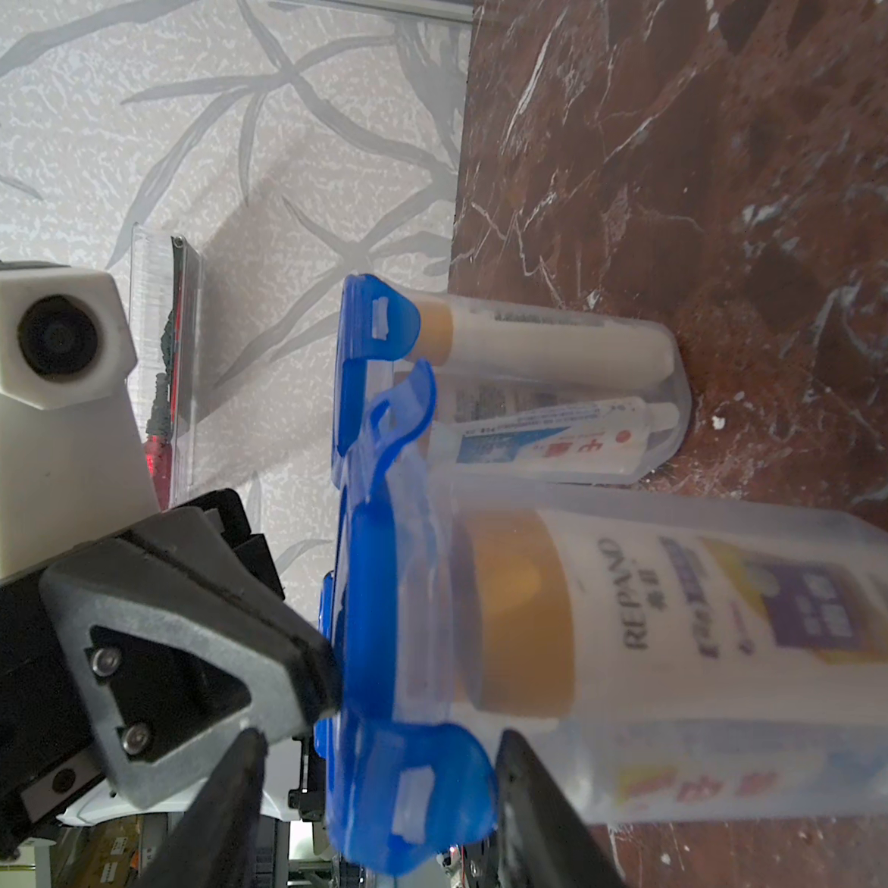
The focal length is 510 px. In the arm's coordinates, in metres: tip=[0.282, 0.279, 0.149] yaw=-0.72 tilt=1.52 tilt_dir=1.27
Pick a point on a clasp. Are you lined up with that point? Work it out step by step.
Clasp: pixel (410, 795)
Where the gripper would land if lowered vertically: (608, 758)
Error right in the image ~ -0.004 m
Error up in the image ~ -0.006 m
Image right, in the arm's axes = (cos(yaw), sin(yaw)) = (cos(-0.72), sin(-0.72)) = (0.752, -0.659)
Image up, in the arm's axes = (-sin(yaw), cos(yaw)) = (0.659, 0.752)
Move = error right * image right + error up * image up = -0.004 * (0.752, -0.659) + (-0.006) * (0.659, 0.752) = (-0.007, -0.002) m
Target = tip + move = (0.282, 0.279) + (-0.007, -0.002) = (0.275, 0.277) m
Length of the move = sqrt((-0.007)**2 + (-0.002)**2) = 0.007 m
Lined up (within 0.02 m)? 0.007 < 0.02, so yes
